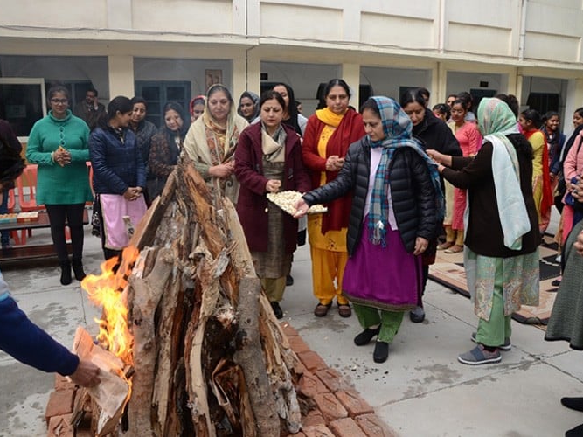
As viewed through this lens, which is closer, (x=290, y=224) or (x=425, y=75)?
(x=290, y=224)

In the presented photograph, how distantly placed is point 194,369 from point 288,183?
2.23m

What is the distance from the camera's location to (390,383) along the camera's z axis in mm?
3414

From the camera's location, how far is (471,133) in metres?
6.32

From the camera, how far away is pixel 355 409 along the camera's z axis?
9.86ft

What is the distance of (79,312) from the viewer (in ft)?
15.3

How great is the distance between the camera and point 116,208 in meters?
5.27

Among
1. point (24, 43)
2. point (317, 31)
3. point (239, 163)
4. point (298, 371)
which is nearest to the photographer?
point (298, 371)

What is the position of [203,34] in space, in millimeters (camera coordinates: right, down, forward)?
(-1897, -3951, 10868)

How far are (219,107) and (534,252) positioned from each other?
2.86 m

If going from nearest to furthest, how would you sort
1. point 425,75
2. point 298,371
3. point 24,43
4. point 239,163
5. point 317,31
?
point 298,371, point 239,163, point 24,43, point 317,31, point 425,75

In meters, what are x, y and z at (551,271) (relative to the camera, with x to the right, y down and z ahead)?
(3.02, 0.61, 5.91)

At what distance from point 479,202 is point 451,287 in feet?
6.66

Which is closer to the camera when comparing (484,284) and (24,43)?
(484,284)

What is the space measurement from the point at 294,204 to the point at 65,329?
2263mm

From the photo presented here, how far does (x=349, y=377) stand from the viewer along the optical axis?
11.5ft

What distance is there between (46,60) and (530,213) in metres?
11.8

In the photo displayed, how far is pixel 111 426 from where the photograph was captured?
7.70 ft

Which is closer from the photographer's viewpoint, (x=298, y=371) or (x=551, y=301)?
(x=298, y=371)

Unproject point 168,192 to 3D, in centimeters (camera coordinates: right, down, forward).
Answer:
(-83, -17, 339)

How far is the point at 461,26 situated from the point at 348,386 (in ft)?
43.4

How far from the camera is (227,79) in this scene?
1261 centimetres

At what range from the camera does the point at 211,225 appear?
2957 millimetres
